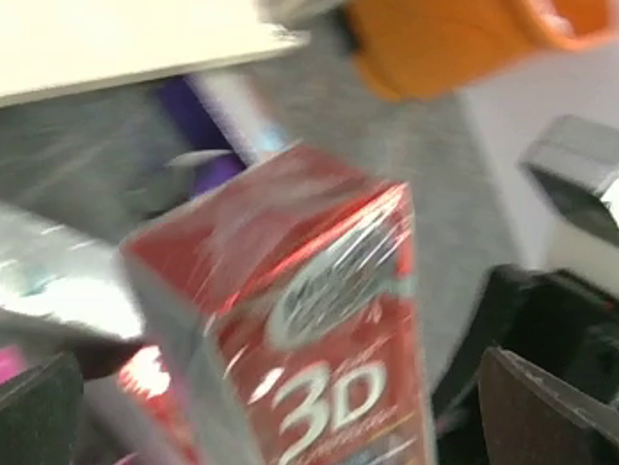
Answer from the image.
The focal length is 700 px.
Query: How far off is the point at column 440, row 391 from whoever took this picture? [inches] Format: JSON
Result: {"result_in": 10.6}
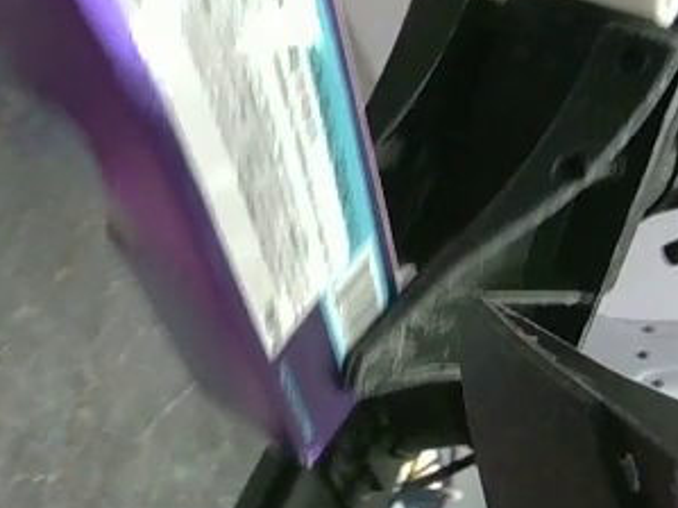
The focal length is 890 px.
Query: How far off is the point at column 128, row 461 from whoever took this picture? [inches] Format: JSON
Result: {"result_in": 16.8}
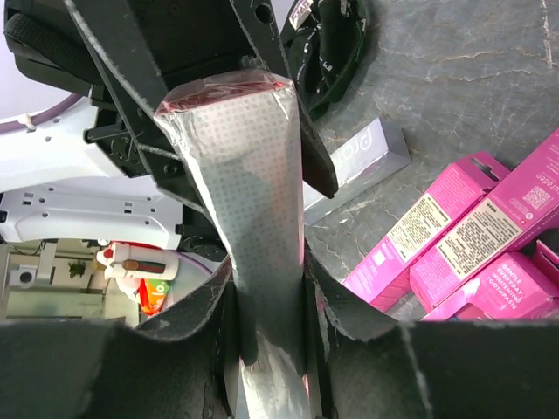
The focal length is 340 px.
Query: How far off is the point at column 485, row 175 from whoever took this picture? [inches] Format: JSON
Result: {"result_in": 10.1}
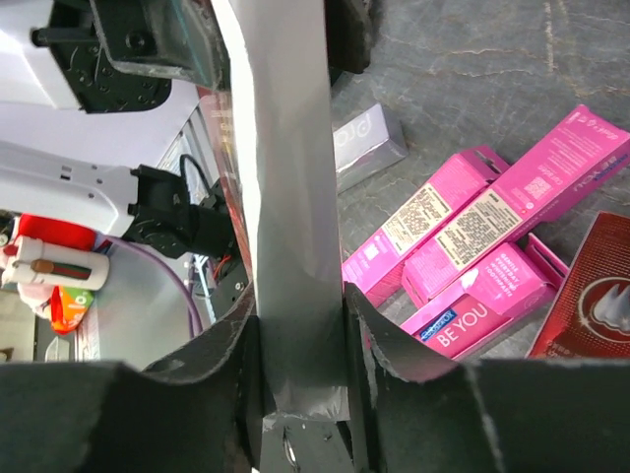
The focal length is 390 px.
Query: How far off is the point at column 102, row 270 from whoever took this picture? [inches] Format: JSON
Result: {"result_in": 31.4}
